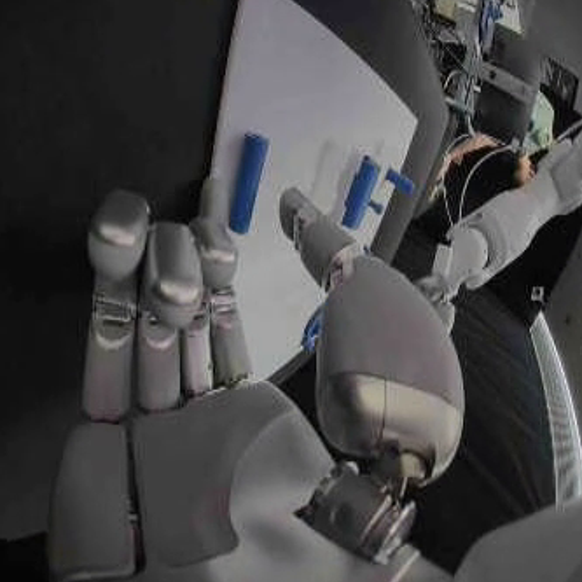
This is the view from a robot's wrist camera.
Need depth of pixel (399, 42) from the camera.
=> Roughly 19.6 centimetres from the viewpoint.
What is the distance between the camera and the pin at (245, 180)?
=> Somewhere near 12.8 centimetres.
In this image, is the board at (299, 76) over 18 centimetres away from the camera?
=> No
I need to know if pixel (443, 289) is closer than 20 centimetres to the camera.
=> No
What's the depth to pixel (383, 103)?
=> 22.7 centimetres or so.
